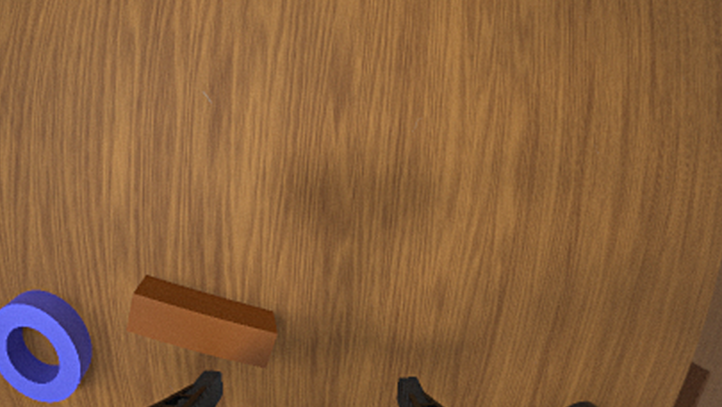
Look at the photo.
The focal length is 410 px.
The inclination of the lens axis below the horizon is 72°.
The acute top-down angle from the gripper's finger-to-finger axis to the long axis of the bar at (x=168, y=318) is 19°.
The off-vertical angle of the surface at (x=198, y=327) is 90°.
